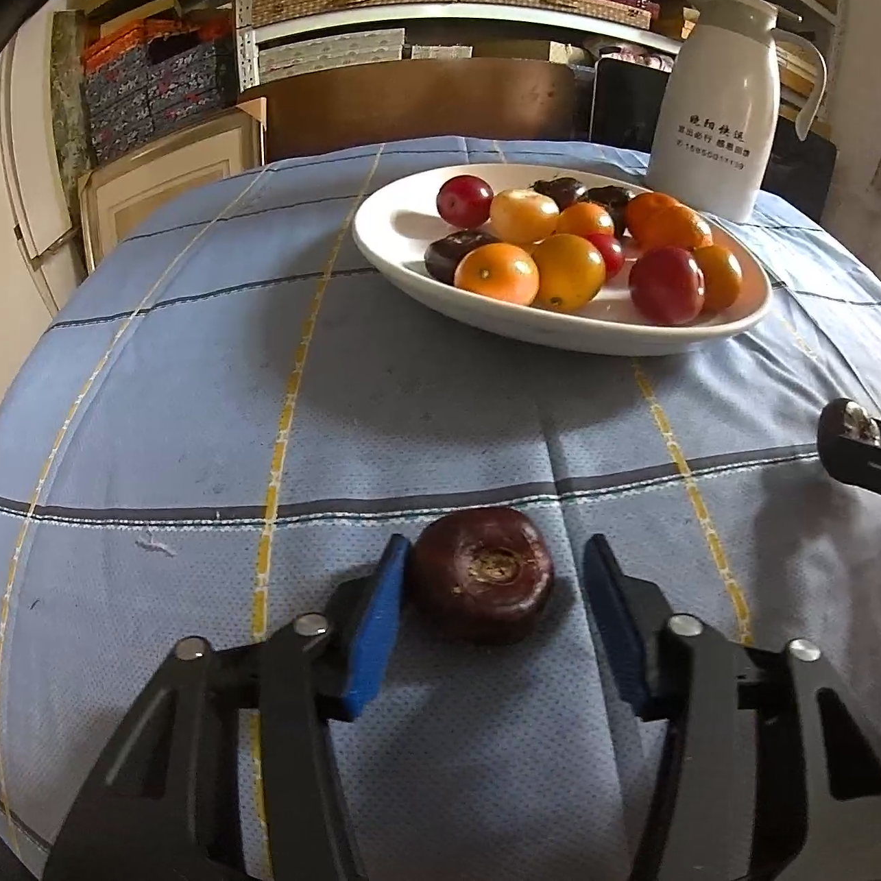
To approach the white jug at (x=717, y=118) from the side facing the dark fruit at (x=481, y=566), do I come in from the left or right, in the camera view?
left

After rotating the photo 90 degrees clockwise, is the white jug at (x=717, y=118) higher or lower than the dark fruit at (x=481, y=566)?
lower

If we cropped this photo down to only its right half, would the part of the blue checked cloth at (x=169, y=433) still be in it?
no

